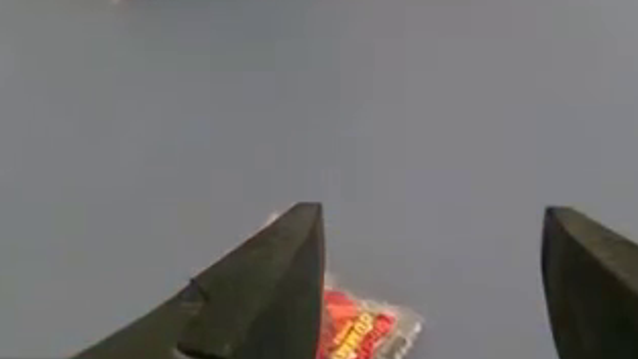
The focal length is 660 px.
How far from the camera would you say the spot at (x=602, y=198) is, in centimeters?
25.9 cm
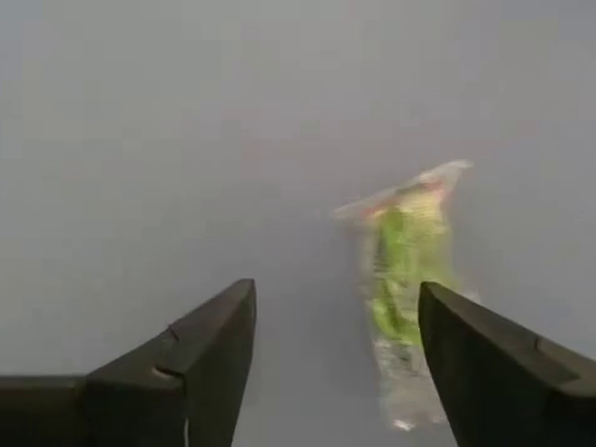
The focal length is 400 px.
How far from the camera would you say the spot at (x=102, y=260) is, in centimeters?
12.0 cm
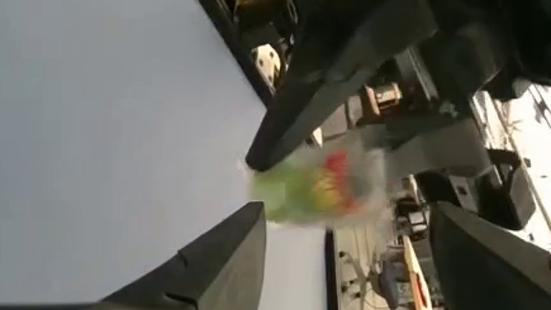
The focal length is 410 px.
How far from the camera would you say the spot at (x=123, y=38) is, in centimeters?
32.0 cm
